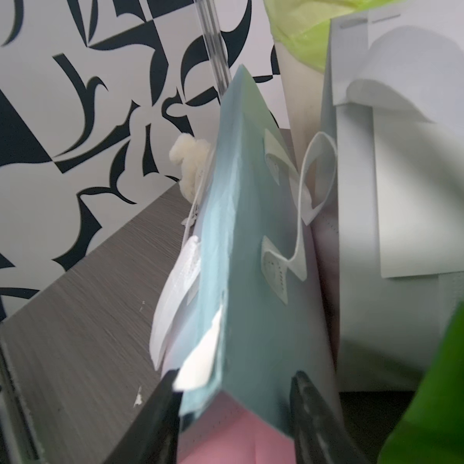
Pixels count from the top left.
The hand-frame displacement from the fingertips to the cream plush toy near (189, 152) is 105 millimeters to the left, 0 millimeters up and 428 millimeters forward.
